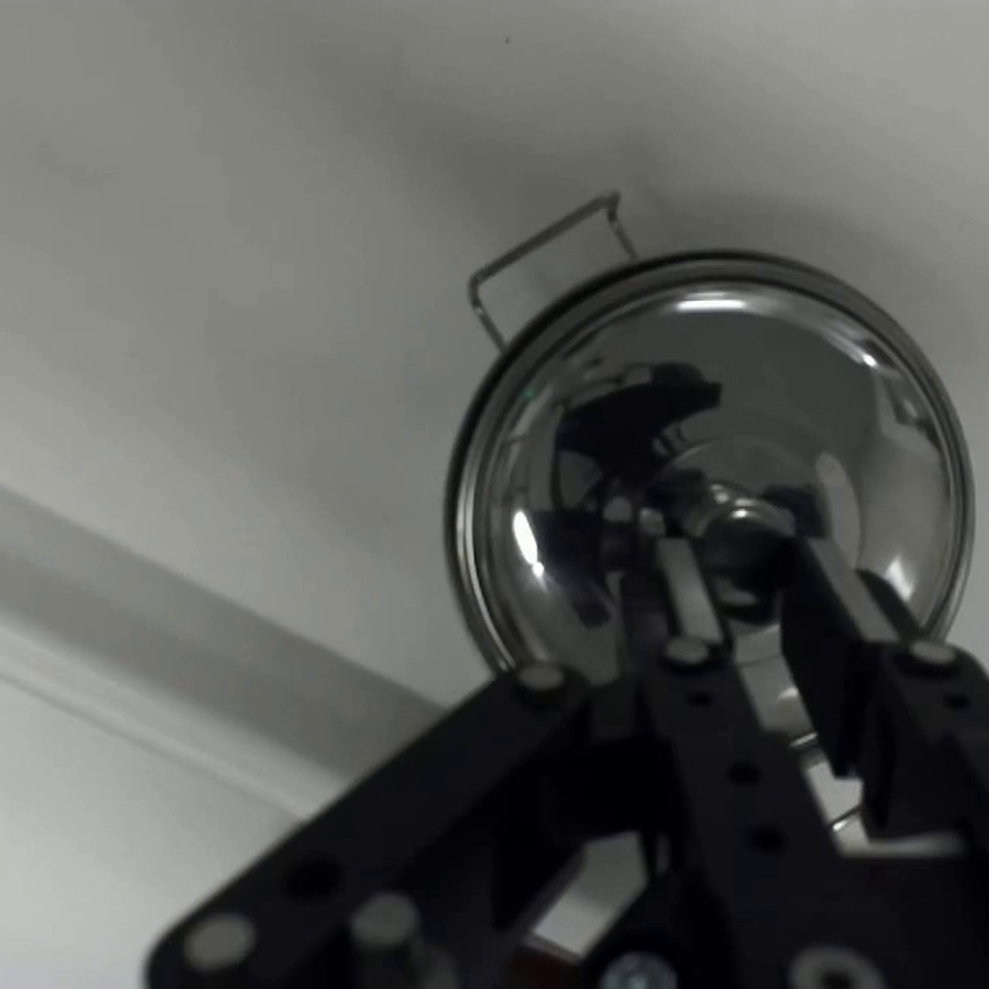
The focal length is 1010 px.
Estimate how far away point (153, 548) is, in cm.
21.6
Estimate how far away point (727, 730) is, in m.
0.11
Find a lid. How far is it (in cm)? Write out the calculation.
Position in the image: (713, 393)
Endpoints: (467, 421), (969, 545)
Apparent size = sqrt((969 - 467)**2 + (545 - 421)**2) = 517 px
Actual size ~ 9.9 cm
Depth = focal length * actual size / apparent size = 1010 * 9.9 / 517 = 19.3 cm
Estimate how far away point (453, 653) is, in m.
0.22
